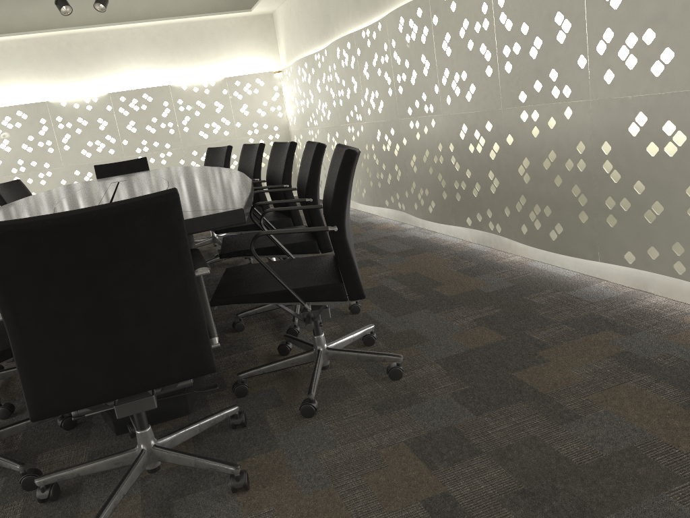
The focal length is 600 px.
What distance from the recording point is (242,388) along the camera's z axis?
198 centimetres

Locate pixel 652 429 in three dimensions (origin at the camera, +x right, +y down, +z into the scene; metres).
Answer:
(0.75, 0.42, 1.45)

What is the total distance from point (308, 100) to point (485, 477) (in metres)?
4.92

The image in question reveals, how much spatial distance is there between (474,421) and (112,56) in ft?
19.2

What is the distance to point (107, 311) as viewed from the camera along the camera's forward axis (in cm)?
131

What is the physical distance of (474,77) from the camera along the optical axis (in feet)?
9.85

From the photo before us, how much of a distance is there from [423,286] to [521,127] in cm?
87

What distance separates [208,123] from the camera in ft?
21.0

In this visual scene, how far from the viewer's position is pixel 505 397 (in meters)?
1.72

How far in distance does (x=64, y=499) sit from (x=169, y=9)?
19.0ft

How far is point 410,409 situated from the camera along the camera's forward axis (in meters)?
1.74

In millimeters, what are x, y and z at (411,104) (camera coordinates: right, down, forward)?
(420, -973, 3778)

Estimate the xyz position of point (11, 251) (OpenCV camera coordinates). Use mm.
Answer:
(-674, -14, 1208)

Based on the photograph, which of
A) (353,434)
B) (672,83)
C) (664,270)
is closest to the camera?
(353,434)

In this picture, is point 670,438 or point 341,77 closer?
point 670,438

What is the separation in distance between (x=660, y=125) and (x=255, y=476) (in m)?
1.70

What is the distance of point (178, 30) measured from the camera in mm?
6293

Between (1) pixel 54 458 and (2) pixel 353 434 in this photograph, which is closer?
(2) pixel 353 434

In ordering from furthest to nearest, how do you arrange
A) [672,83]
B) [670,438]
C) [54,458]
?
1. [672,83]
2. [54,458]
3. [670,438]

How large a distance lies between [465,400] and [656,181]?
1069 mm

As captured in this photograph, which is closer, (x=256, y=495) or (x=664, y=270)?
(x=256, y=495)

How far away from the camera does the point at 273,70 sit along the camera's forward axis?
6692 mm

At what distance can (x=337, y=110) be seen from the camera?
505 cm
